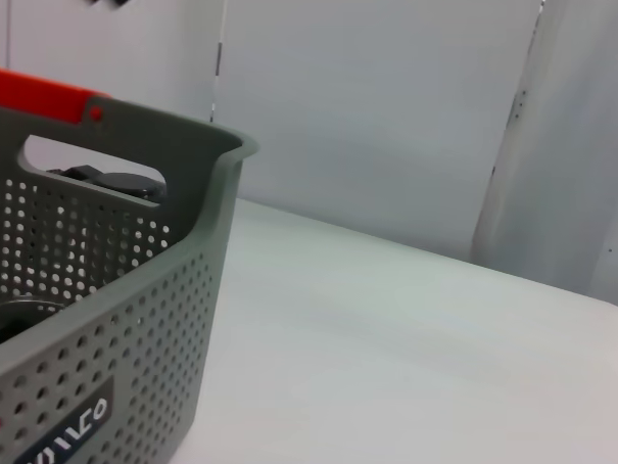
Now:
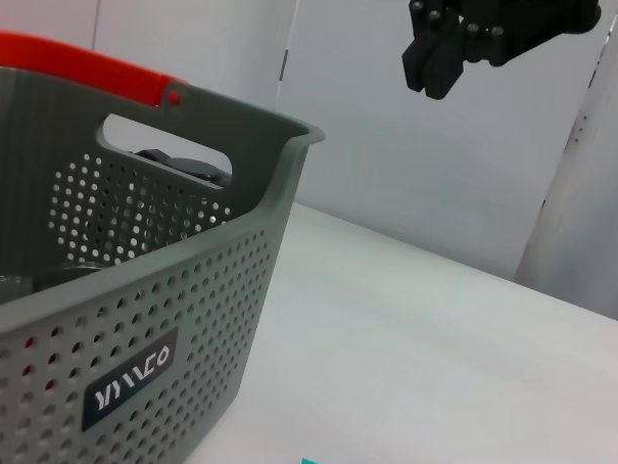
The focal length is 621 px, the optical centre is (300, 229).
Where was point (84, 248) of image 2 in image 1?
[17, 279]
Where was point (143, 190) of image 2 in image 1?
[74, 213]
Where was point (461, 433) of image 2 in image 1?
[425, 430]
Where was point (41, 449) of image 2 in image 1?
out of view
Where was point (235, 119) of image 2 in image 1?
[164, 132]
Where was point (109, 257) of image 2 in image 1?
[45, 286]
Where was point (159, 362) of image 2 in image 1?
[97, 416]
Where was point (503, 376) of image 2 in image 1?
[463, 363]
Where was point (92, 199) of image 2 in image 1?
[20, 227]
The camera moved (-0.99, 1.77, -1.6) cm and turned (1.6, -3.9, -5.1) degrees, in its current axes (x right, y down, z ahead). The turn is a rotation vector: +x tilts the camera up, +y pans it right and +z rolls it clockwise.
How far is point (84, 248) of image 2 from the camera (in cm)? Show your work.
Match in image 1: (17, 279)
Lens distortion: small
Corrected for the turn = (17, 279) rotated by (-1.6, 3.9, 5.1) degrees = (62, 272)
Shift in y = 272 - 248 = 24 px
Pixels from centre = 272 - 229 = 43 px
Depth = (focal length * move down - pixels from centre * move ahead) / shift = (621 * 1.77 - 43 * (-1.6)) / 24 = (1099.17 - (-68.8)) / 24 = 1167.97 / 24 = 48.7 cm
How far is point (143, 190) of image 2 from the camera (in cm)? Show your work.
Match in image 1: (74, 213)
Lens distortion: small
Corrected for the turn = (74, 213) rotated by (-1.6, 3.9, 5.1) degrees = (122, 213)
Shift in y = 213 - 190 = 23 px
Pixels from centre = 213 - 229 = -16 px
Depth = (focal length * move down - pixels from centre * move ahead) / shift = (621 * 1.77 - (-16) * (-1.6)) / 23 = (1099.17 - 25.6) / 23 = 1073.57 / 23 = 46.7 cm
